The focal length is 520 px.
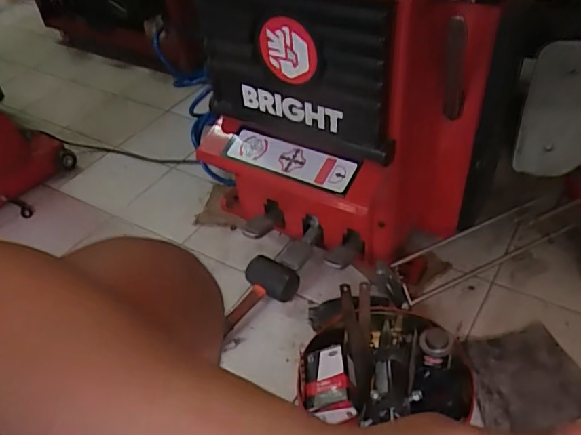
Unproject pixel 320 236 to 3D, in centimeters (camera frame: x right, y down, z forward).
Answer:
(5.9, 3.7, 103.2)

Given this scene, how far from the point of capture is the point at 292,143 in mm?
871

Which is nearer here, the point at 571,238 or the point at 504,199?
the point at 571,238

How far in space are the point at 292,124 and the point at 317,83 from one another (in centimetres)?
11.5

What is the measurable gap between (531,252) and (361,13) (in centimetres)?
58.9

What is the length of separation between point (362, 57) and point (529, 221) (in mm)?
476

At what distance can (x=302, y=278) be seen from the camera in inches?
39.33

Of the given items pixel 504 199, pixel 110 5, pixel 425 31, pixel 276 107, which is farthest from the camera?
pixel 110 5

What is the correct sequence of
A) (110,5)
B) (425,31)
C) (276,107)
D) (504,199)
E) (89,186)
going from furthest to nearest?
1. (110,5)
2. (89,186)
3. (504,199)
4. (276,107)
5. (425,31)

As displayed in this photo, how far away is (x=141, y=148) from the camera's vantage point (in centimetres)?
133.8

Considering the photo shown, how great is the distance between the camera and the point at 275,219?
1068 mm

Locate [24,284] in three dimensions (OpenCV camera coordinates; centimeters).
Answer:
(-13.9, 3.5, 28.0)

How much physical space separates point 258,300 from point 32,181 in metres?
0.70

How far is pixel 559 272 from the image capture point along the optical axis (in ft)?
3.21

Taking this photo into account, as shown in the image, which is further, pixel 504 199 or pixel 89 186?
pixel 89 186

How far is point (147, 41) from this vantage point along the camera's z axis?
151.3cm

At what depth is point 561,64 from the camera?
799mm

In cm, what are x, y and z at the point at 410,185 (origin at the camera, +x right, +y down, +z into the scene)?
(26.5, -7.1, 114.9)

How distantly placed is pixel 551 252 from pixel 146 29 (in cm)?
121.4

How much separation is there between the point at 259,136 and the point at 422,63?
29.4cm

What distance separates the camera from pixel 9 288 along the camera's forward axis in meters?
0.28

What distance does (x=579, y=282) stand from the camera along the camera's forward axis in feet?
3.12
